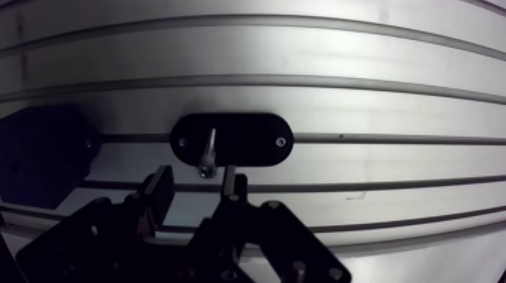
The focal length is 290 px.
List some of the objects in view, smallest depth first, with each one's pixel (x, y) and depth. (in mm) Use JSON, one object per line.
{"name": "metal bolt", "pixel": [207, 169], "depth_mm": 197}
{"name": "black plastic part", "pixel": [242, 139], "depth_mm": 239}

